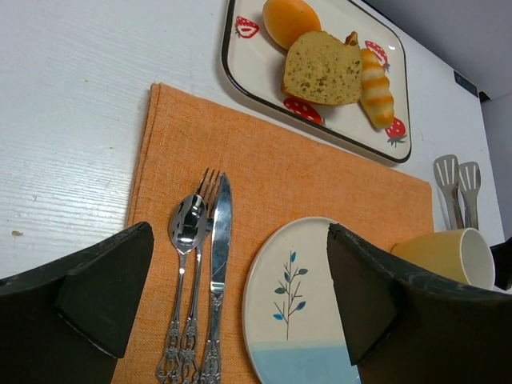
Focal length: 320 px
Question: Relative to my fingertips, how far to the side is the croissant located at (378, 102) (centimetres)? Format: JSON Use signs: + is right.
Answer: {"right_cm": 19.8}

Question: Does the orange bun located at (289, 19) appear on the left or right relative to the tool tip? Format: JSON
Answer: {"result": "right"}

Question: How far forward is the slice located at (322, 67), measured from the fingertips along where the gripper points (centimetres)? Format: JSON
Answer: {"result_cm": 29.6}

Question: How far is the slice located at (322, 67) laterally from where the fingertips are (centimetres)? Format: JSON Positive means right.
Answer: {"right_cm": 9.6}

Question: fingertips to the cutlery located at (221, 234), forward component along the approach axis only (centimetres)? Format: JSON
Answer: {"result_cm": 8.8}

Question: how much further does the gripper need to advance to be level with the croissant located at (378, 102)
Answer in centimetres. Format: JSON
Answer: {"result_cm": 33.1}

